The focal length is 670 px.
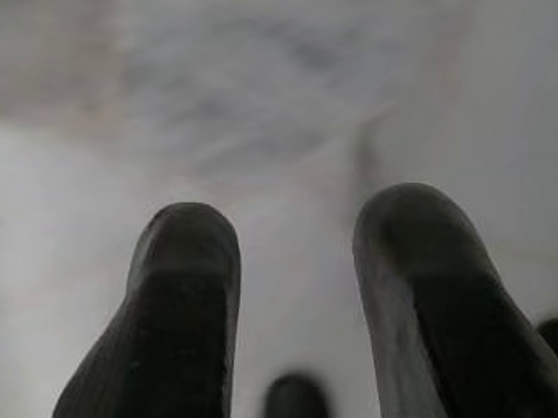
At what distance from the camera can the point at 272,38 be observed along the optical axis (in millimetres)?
630

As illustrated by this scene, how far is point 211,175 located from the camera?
62.1 centimetres

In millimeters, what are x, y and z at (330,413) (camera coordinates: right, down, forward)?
(47, 191, 627)

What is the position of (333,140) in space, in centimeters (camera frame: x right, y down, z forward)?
(5.1, -6.5, 63.5)

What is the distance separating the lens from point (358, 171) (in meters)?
0.637

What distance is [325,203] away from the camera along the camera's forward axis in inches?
24.90

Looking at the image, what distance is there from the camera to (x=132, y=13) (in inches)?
24.43

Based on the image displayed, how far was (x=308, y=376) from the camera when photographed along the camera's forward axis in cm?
62.7

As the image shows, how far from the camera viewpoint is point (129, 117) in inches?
24.22

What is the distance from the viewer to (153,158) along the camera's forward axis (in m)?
0.616

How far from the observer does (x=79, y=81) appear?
0.615 meters

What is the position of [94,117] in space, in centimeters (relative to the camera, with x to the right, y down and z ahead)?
(-17.1, -8.5, 61.3)
